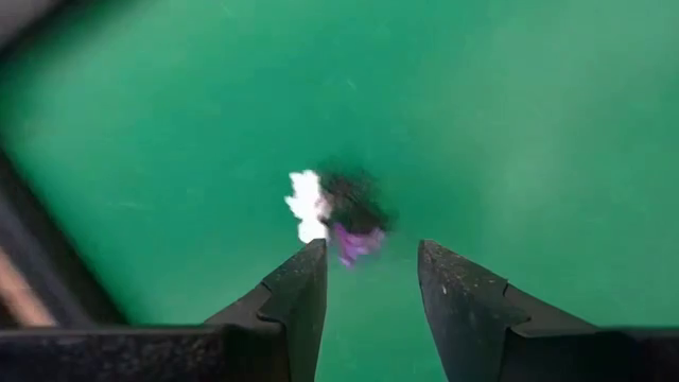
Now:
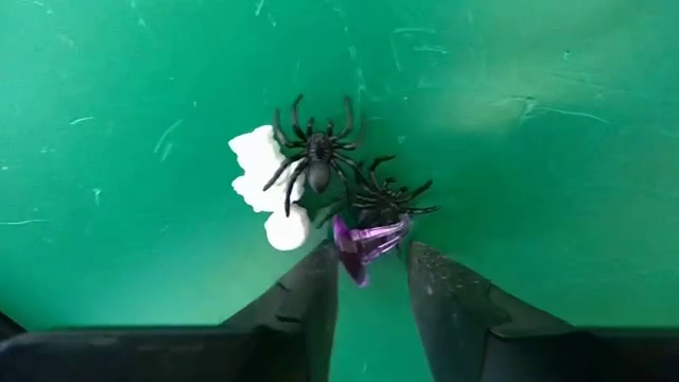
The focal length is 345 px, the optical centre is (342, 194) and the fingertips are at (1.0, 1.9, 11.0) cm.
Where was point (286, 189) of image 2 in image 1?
[322, 206]
